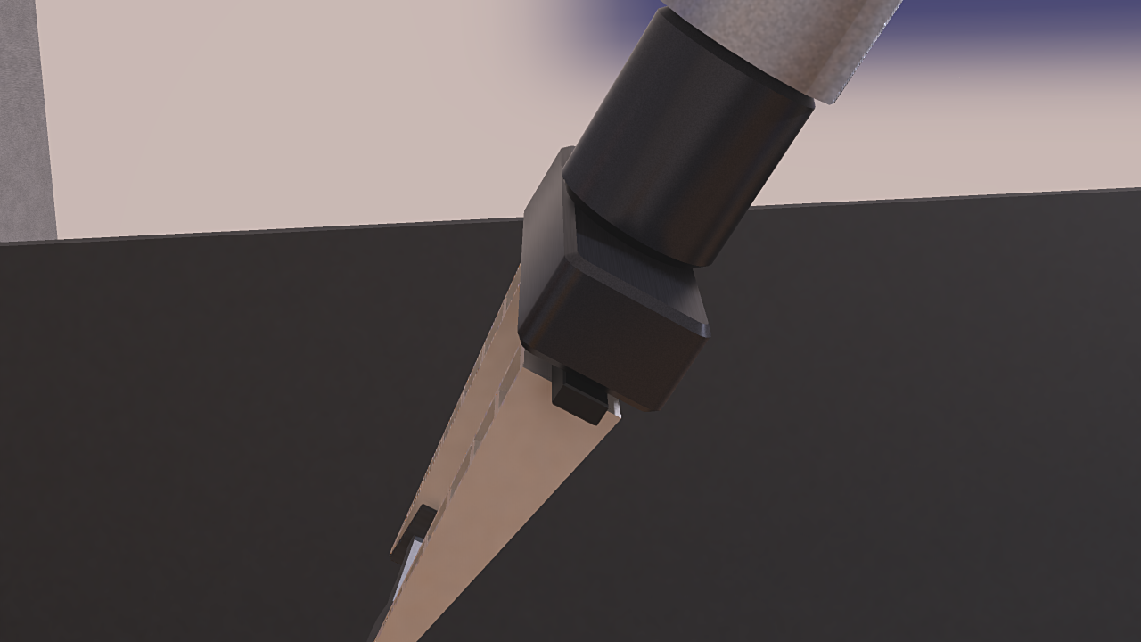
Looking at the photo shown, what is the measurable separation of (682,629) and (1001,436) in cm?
26.1

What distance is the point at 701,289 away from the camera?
0.825m

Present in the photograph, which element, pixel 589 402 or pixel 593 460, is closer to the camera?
pixel 589 402

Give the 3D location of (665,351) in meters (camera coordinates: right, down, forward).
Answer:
(0.021, 0.007, 0.288)

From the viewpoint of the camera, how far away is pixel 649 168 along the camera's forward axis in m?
0.301

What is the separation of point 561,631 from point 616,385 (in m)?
0.582

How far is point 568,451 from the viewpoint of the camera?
309mm

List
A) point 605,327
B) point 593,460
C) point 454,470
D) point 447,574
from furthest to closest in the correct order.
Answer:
point 593,460 > point 454,470 > point 447,574 > point 605,327

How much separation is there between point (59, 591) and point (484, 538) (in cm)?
52.2

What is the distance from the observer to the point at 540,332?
0.939 ft

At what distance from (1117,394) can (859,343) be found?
0.687 ft

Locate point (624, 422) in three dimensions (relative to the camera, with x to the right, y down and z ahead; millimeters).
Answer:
(34, 65, 828)

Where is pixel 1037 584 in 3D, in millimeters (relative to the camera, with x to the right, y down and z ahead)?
(336, 190, 933)

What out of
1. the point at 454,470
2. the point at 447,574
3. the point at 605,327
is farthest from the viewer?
the point at 454,470

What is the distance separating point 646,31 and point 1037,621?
76.4cm

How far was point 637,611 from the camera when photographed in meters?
0.854

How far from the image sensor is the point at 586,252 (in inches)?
11.28

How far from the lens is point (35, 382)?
0.731 metres

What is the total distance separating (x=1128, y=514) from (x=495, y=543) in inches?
29.73

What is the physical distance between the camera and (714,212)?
307 mm

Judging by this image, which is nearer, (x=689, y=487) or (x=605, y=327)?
(x=605, y=327)

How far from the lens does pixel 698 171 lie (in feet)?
0.983

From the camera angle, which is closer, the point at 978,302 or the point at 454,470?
the point at 454,470
